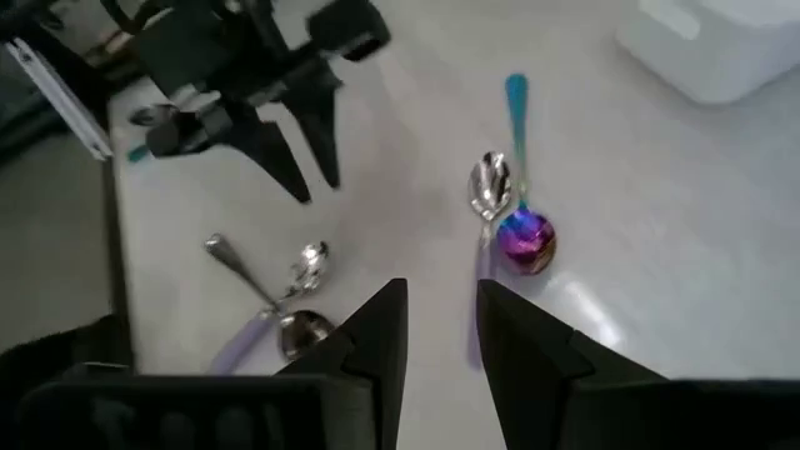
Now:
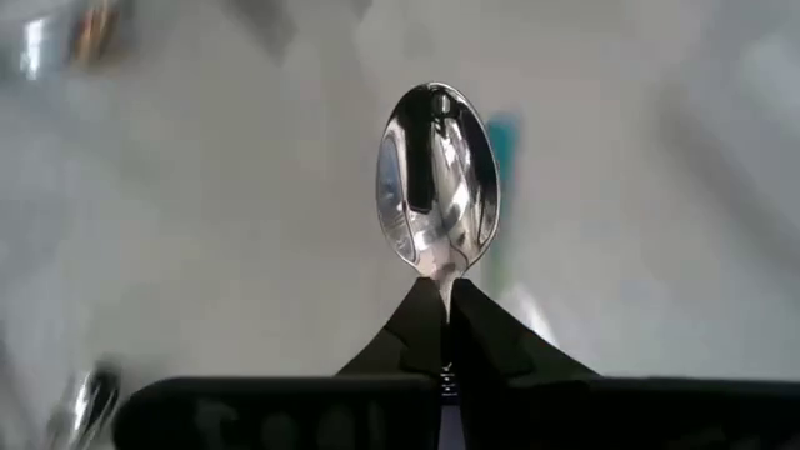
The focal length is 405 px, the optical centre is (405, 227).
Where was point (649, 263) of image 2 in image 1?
[621, 126]
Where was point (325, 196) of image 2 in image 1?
[418, 134]
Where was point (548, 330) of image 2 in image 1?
[567, 173]
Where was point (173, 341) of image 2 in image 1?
[346, 228]
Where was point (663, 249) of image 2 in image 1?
[628, 117]
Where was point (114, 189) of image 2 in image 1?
hidden
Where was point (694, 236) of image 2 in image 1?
[646, 107]
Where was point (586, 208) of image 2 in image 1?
[579, 106]
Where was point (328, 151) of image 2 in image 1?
[412, 110]
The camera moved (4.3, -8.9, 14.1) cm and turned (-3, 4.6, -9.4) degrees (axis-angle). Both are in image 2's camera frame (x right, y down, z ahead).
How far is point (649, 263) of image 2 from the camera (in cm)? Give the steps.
Same point in image 1: (621, 126)
Lens distortion: small
Corrected for the turn = (621, 126) rotated by (3, -4.6, 9.4) degrees = (598, 141)
Parallax in y = 141 - 263 = -122 px
Pixels from centre = 141 - 227 = -86 px
Depth = (focal length * move down - pixels from centre * move ahead) / parallax = (405 * (-8.9) - (-86) * 14.1) / (-122) = (-3604.5 - (-1212.6)) / (-122) = -2391.9 / (-122) = 19.6 cm
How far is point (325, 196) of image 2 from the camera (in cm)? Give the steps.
Same point in image 1: (418, 134)
Lens distortion: small
Corrected for the turn = (418, 134) rotated by (3, -4.6, 9.4) degrees = (403, 112)
Parallax in y = 112 - 196 = -84 px
Pixels from centre = 112 - 227 = -115 px
Depth = (focal length * move down - pixels from centre * move ahead) / parallax = (405 * (-8.9) - (-115) * 14.1) / (-84) = (-3604.5 - (-1621.5)) / (-84) = -1983 / (-84) = 23.6 cm
